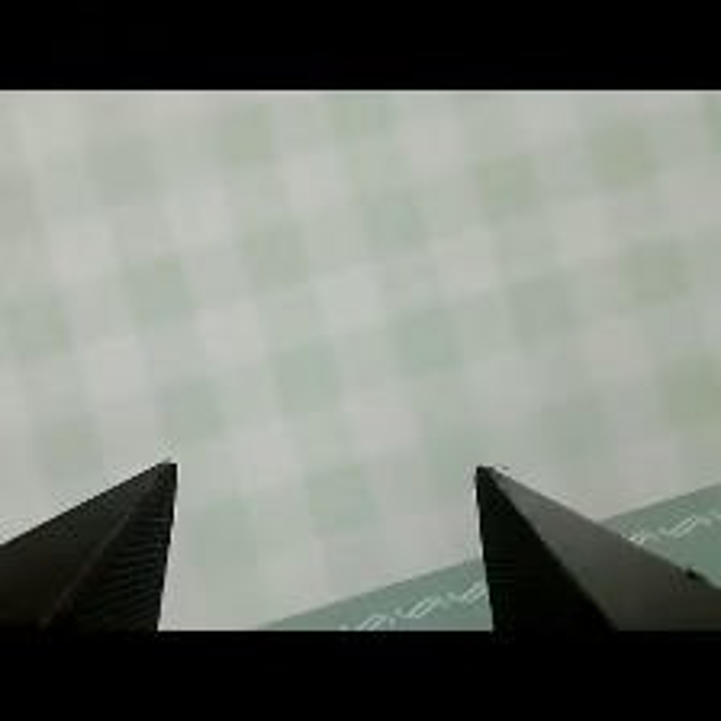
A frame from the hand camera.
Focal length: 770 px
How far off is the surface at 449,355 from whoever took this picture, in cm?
46.6 cm

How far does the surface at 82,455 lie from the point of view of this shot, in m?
0.461 m

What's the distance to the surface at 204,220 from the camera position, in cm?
46.2 cm

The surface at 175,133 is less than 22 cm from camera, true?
no

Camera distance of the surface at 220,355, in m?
0.463 m

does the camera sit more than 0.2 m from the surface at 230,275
yes

